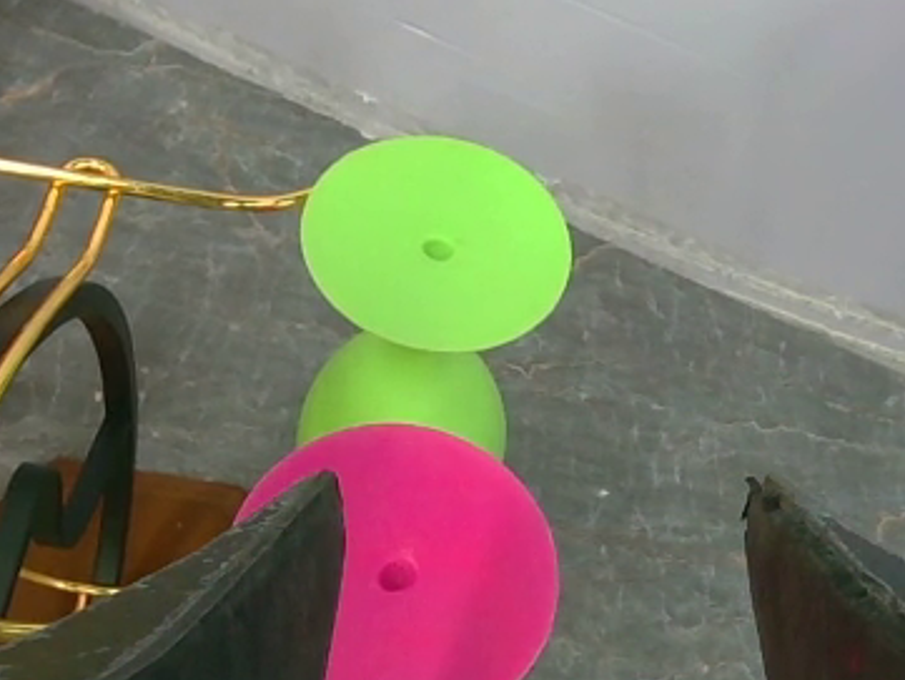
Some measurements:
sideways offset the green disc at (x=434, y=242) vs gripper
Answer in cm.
Just about 3.1 centimeters to the left.

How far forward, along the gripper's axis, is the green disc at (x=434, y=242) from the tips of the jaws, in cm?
Something like 12.8 centimeters.

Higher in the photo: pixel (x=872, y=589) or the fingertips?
In the photo, the fingertips appear higher than pixel (x=872, y=589).

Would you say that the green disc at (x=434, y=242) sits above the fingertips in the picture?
Yes.

